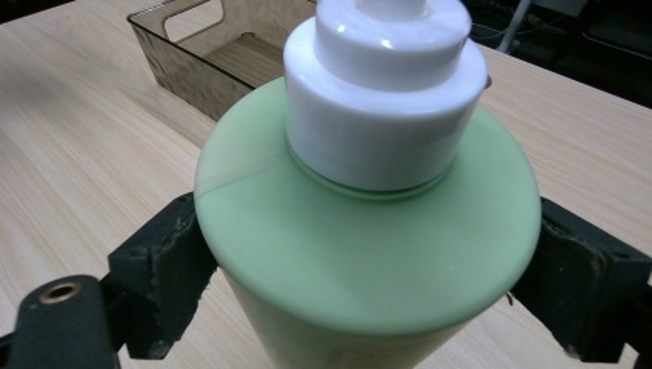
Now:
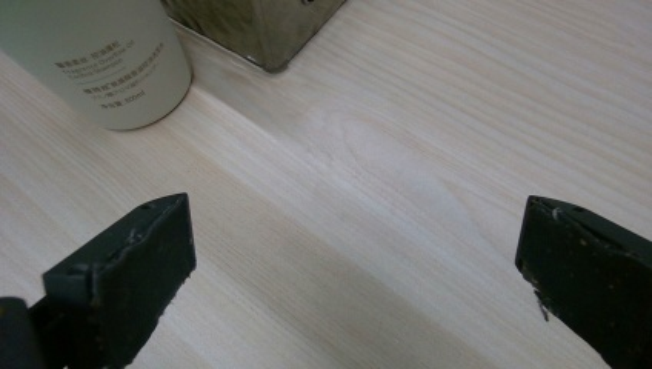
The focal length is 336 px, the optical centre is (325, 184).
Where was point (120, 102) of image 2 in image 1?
hidden
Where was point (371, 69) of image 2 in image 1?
hidden
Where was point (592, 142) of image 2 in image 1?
hidden
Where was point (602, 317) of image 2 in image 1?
on the gripper
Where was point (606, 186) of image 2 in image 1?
hidden
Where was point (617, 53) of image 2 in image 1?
[583, 195]
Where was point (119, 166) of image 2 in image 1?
hidden
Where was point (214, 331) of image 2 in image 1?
out of view
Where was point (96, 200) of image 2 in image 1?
hidden
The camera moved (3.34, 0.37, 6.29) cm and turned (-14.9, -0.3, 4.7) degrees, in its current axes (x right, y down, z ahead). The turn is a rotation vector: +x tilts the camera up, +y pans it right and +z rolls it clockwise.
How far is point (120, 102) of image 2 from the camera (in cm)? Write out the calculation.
In image 1: hidden, so can't triangulate
Depth by eye ≈ 18.6 cm
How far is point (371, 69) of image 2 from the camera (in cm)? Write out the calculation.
In image 1: hidden, so can't triangulate
Depth by eye ≈ 22.8 cm
